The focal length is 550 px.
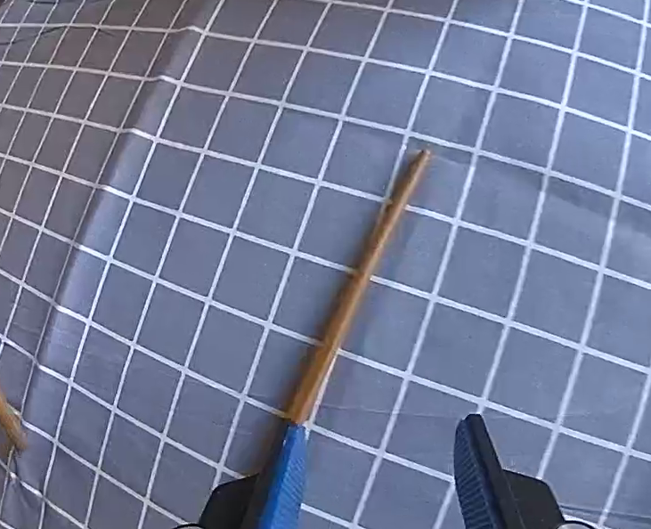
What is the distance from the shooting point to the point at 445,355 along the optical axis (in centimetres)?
17.3

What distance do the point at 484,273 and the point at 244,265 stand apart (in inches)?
3.35

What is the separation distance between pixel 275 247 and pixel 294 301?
2.1 cm

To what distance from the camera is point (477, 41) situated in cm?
19.6

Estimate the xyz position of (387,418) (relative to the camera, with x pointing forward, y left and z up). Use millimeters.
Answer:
(173, -20, -50)

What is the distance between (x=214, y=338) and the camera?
0.642 feet

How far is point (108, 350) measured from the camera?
8.17 inches

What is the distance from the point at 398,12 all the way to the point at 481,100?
0.180ft

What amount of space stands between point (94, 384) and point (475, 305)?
0.151m

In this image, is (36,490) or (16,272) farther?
(16,272)

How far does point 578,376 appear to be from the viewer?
159 millimetres

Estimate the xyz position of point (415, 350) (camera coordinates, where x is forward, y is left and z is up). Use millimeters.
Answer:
(176, -29, -28)

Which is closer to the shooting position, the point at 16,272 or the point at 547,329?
the point at 547,329

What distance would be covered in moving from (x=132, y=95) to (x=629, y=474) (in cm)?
25.3

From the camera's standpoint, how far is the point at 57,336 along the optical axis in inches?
8.48

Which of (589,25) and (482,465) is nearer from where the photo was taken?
(482,465)

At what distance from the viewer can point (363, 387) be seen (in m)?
0.177

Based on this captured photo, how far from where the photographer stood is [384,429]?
172 mm

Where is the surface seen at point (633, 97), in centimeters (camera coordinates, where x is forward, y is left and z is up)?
(17.4, -11.2, 6.4)

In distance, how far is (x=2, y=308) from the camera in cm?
23.1

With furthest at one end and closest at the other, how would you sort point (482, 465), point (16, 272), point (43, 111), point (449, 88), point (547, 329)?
1. point (43, 111)
2. point (16, 272)
3. point (449, 88)
4. point (547, 329)
5. point (482, 465)

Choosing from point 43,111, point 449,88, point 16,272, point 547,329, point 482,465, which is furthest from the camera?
point 43,111

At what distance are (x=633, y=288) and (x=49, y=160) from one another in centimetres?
25.7
